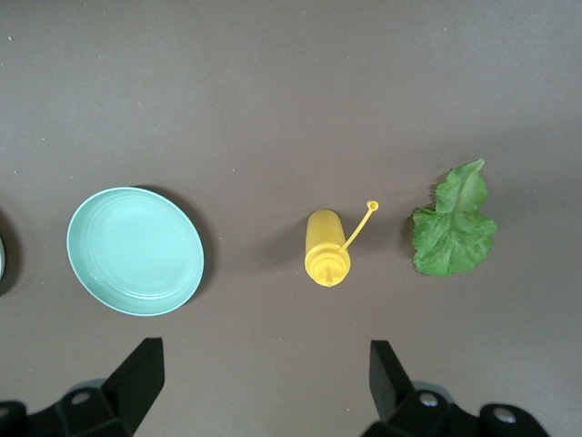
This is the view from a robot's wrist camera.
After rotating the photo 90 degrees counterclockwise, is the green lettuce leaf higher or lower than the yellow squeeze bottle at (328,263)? Higher.
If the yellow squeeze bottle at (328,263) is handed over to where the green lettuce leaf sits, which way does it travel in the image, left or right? Right.
